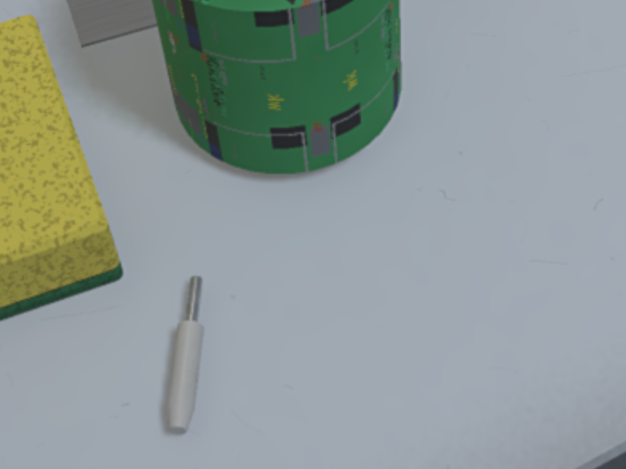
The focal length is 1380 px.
the surface at (463,450) ↔ the plug @ (186,364) distance: 85 mm
distance from the surface at (408,382) to the surface at (214,117): 103 mm
sensor-to-surface at (463,450) distance: 397 mm
camera depth of the surface at (214,117): 436 mm
